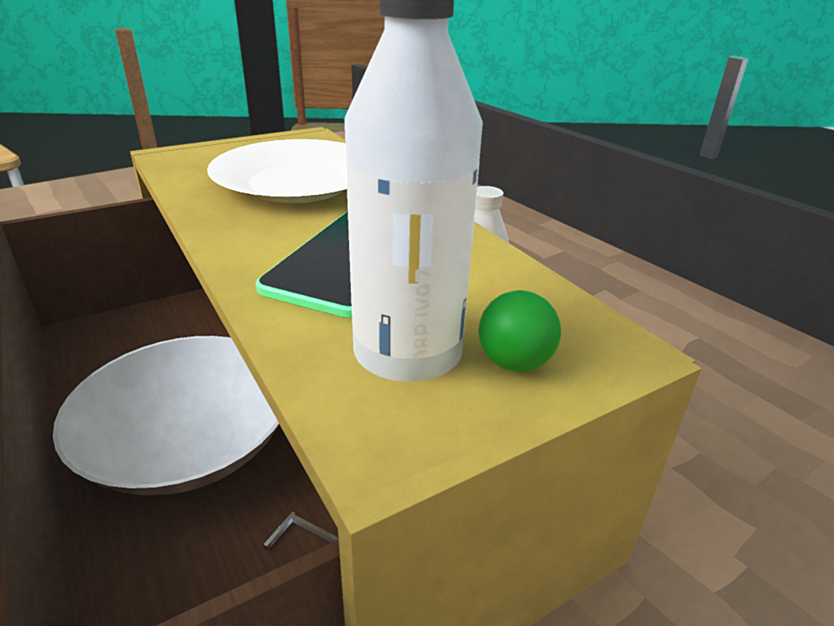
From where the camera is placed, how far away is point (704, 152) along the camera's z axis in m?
3.310

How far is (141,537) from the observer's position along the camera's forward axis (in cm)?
40.0

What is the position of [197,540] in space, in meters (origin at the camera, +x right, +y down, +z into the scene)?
(-0.151, 0.156, 0.400)

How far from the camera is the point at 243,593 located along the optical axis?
9.75 inches

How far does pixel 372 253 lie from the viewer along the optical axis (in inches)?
10.52

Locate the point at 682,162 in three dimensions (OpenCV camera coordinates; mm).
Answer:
(1481, -839, 3240)

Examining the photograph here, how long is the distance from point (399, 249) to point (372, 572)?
0.140 m

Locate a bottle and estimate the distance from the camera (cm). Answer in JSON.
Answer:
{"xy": [411, 196], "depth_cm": 24.6}

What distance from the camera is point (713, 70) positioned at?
12.276 feet

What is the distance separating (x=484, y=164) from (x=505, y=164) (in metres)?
0.052

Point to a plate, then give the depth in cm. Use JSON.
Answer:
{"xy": [284, 170], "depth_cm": 55.0}

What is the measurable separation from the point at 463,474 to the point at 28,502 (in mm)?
258

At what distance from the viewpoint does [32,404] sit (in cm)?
42.9

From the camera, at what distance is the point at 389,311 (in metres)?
0.280

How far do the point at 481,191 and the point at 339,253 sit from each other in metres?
0.208

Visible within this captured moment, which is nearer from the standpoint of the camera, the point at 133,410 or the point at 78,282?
the point at 133,410

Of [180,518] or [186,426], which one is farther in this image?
[186,426]

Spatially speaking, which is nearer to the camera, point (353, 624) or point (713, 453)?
point (353, 624)

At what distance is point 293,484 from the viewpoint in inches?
17.40
